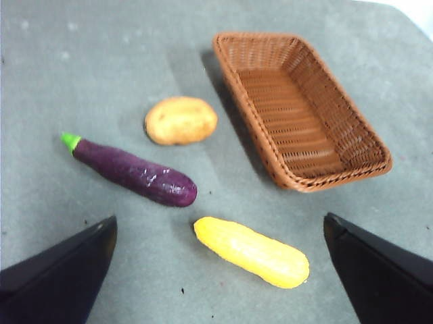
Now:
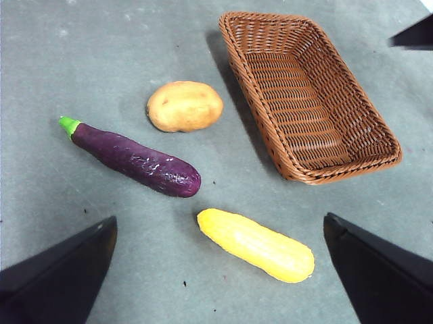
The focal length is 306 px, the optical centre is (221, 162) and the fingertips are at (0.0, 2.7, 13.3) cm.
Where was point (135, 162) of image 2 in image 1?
[133, 174]
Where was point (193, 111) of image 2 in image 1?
[189, 125]
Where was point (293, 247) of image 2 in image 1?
[288, 253]
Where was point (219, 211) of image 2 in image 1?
[215, 219]
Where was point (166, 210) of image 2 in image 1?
[163, 220]
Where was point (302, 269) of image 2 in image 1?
[297, 274]
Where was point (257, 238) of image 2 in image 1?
[252, 245]
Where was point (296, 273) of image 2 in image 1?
[291, 279]
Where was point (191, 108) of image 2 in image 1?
[186, 122]
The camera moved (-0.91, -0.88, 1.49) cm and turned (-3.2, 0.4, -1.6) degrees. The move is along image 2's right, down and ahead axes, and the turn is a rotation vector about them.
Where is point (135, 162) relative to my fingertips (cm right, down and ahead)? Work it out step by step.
In image 1: (133, 174)
Lens distortion: small
Without the rotation = (133, 174) rotated by (3.2, -0.4, 1.6) degrees = (131, 154)
Disparity in y = 154 - 162 = -8 px, too small to triangulate
Depth: about 32.3 cm
Right of the camera = (x - centre x) * depth / focal length = (135 - 221) * 32.3 / 306 = -9.1 cm
Down from the camera = (y - centre y) * depth / focal length = (162 - 162) * 32.3 / 306 = 0.0 cm
From the fingertips = (right, down, depth) - fingertips = (-9.1, 0.0, 32.3) - (0.0, 2.7, 13.3) = (-9.1, -2.7, 19.0) cm
Between the fingers? no
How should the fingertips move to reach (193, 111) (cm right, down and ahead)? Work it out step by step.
In image 1: (189, 125)
Lens distortion: small
Without the rotation = (189, 125) rotated by (3.2, -0.4, 1.6) degrees = (188, 107)
Disparity in x = 188 - 193 = -5 px, too small to triangulate
Depth: about 37.1 cm
Right of the camera = (x - centre x) * depth / focal length = (193 - 221) * 37.1 / 306 = -3.4 cm
Down from the camera = (y - centre y) * depth / focal length = (111 - 162) * 37.1 / 306 = -6.2 cm
From the fingertips = (right, down, depth) - fingertips = (-3.4, -6.2, 37.1) - (0.0, 2.7, 13.3) = (-3.4, -8.9, 23.8) cm
Between the fingers? no
